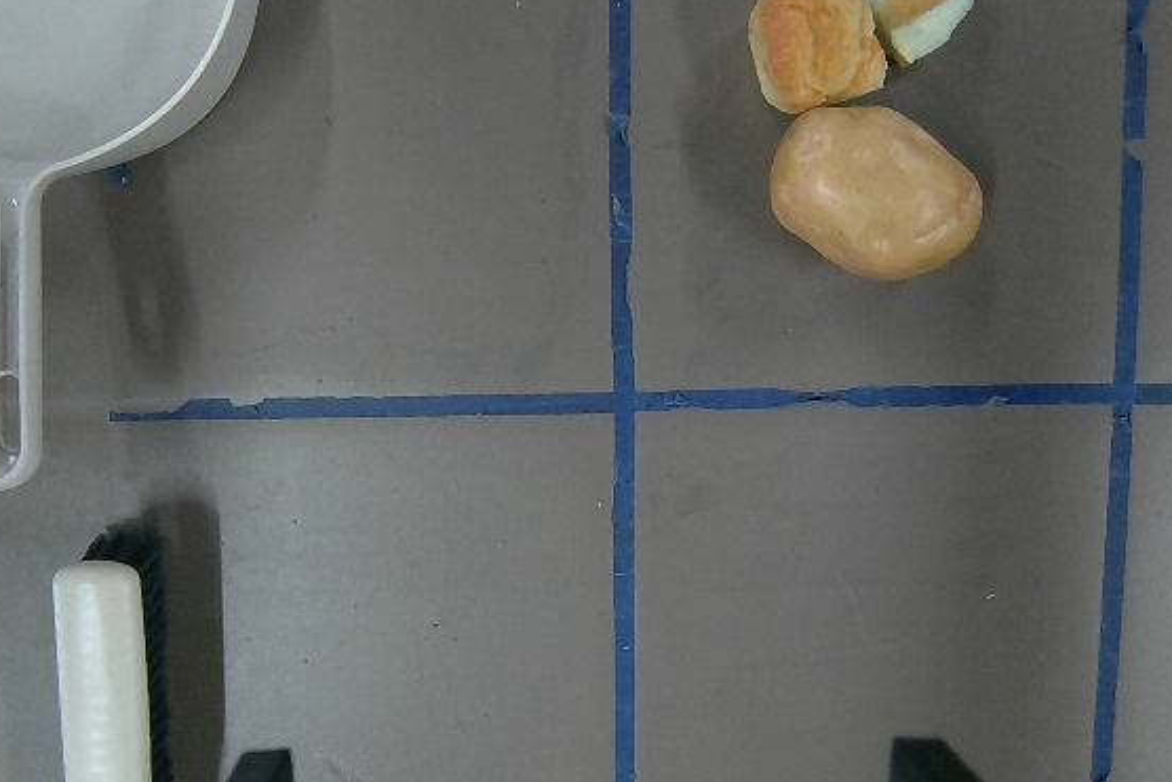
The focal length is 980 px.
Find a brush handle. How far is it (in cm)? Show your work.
Location: (98, 593)
Edge pixels: (61, 727), (147, 722)
Size in the image = √((147 − 61)² + (727 − 722)²) = 86 px
Actual size ≈ 3.8 cm
Depth = focal length × actual size / size in the image = 980 × 3.8 / 86 = 43.3 cm
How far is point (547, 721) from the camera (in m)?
0.49
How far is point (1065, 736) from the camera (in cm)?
48.4
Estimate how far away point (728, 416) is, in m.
0.47
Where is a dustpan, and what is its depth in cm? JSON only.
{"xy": [24, 49], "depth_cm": 45.9}
